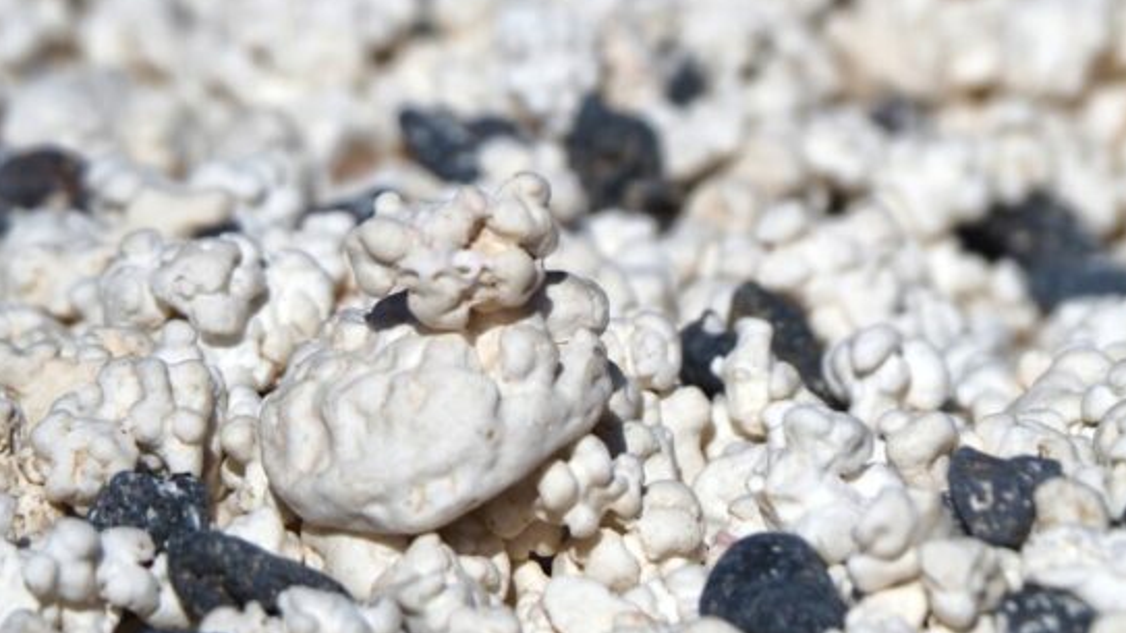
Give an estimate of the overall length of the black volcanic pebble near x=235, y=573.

2.1 cm.

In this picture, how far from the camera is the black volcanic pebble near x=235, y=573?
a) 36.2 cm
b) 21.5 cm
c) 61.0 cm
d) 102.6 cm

a

